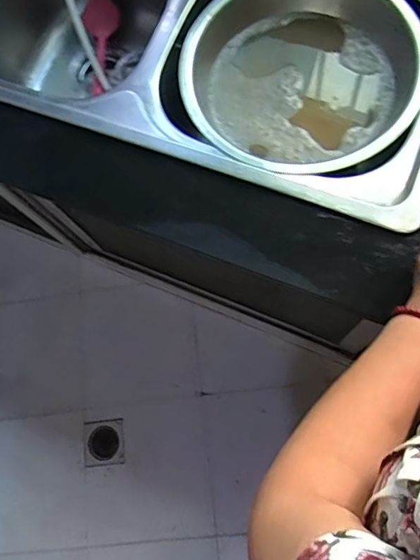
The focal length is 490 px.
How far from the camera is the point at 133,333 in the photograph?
1.255m

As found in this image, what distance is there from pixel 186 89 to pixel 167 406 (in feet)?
2.647

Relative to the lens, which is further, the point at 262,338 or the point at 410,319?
the point at 262,338

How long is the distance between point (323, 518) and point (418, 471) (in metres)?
0.081

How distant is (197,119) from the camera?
2.005ft

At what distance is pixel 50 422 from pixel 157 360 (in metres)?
0.302

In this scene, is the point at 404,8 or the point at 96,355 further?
the point at 96,355

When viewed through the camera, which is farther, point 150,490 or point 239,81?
point 150,490

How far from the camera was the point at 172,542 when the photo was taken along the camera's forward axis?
113.5 centimetres

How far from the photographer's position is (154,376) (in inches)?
48.19

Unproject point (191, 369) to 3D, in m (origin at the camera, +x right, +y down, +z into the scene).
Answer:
(-0.048, 0.213, 1.220)

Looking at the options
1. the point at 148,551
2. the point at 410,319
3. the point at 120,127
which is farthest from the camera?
the point at 148,551

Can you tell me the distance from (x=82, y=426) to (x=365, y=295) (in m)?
0.906

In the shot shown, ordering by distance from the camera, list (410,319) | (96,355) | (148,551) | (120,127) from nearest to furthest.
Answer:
(410,319) → (120,127) → (148,551) → (96,355)

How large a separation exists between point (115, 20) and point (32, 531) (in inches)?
44.26

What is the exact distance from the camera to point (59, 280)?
1333mm

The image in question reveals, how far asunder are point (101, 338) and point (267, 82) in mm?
810

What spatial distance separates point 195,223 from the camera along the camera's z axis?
0.559m

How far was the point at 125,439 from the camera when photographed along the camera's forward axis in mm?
1209

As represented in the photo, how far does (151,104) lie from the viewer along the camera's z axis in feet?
2.052

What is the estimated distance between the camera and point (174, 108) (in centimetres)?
62.1

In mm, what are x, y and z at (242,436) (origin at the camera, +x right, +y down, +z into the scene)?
(75, 363, 1190)

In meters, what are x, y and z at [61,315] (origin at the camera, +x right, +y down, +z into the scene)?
(-0.395, 0.090, 1.301)
